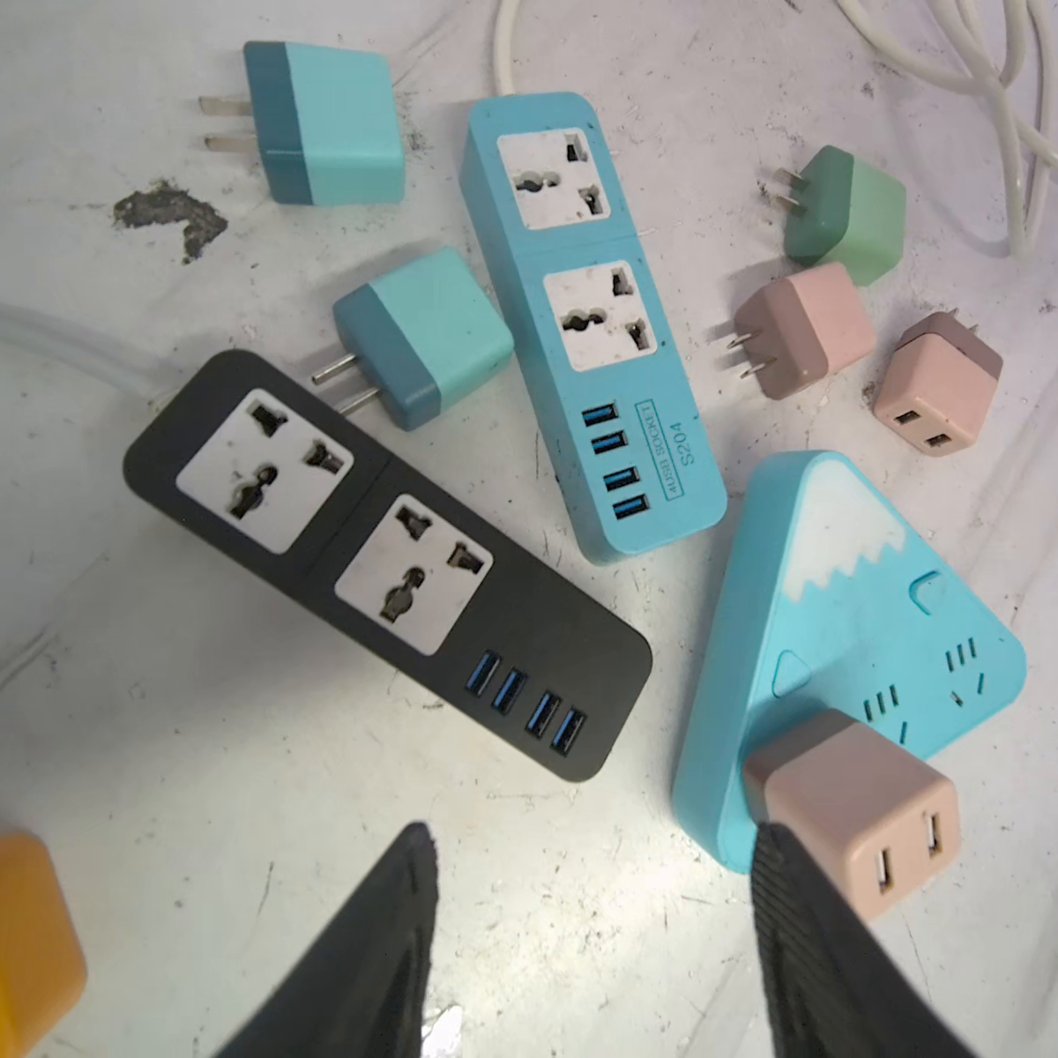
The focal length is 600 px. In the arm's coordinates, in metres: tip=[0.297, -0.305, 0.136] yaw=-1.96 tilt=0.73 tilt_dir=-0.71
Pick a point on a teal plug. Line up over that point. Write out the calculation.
Teal plug: at (426, 336)
Where the gripper would land: (505, 757)
Error right in the image ~ -0.033 m
Error up in the image ~ 0.126 m
Image right, in the arm's axes = (cos(yaw), sin(yaw)) = (cos(-1.96), sin(-1.96)) = (-0.379, -0.925)
Image up, in the arm's axes = (-sin(yaw), cos(yaw)) = (0.925, -0.379)
Move = error right * image right + error up * image up = -0.033 * (-0.379, -0.925) + 0.126 * (0.925, -0.379) = (0.129, -0.017) m
Target = tip + move = (0.297, -0.305) + (0.129, -0.017) = (0.426, -0.322) m
Distance to move = sqrt(0.129**2 + (-0.017)**2) = 0.130 m
Lined up before the move (within 0.02 m)? 0.130 >= 0.02, so no
